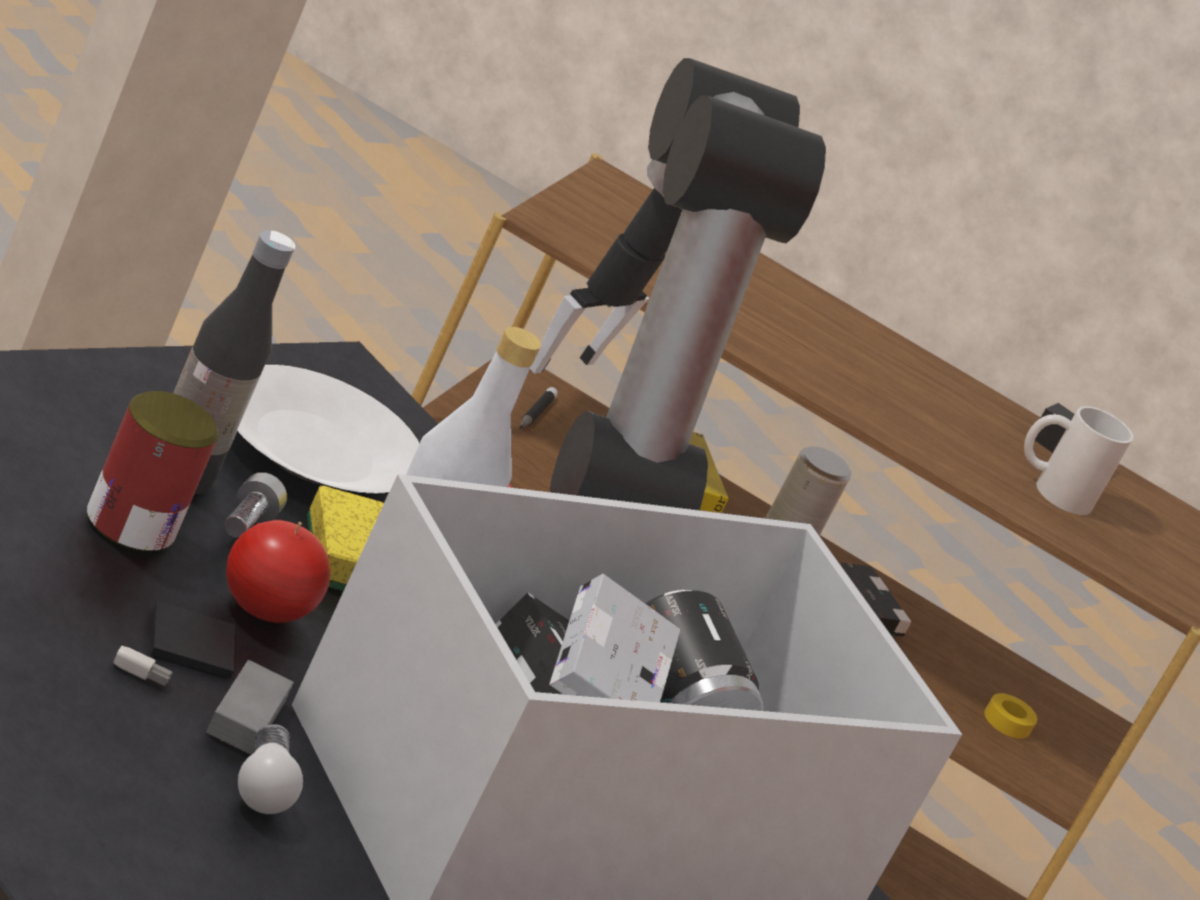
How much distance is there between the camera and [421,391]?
3.791 meters

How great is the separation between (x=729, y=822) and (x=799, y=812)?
0.058 m

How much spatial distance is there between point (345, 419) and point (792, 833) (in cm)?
67.9

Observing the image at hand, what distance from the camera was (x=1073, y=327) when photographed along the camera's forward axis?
5.608m

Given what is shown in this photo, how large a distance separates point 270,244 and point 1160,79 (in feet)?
9.953

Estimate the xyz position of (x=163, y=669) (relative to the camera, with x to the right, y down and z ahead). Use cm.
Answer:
(-32.7, 16.4, 249.9)

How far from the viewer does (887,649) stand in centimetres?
254.9

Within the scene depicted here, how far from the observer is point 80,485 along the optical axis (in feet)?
8.833

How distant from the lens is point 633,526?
8.443ft

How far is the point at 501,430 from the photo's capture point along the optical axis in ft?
8.405

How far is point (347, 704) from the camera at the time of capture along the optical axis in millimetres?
2481

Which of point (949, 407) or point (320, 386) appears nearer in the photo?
point (320, 386)

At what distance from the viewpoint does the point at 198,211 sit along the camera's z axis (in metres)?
4.177

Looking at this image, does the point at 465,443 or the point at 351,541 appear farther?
the point at 351,541

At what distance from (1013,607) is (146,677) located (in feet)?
9.877

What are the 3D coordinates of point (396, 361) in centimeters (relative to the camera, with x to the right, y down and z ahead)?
(-31.5, -13.7, 517.3)

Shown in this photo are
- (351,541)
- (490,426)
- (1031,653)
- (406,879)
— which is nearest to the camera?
(406,879)
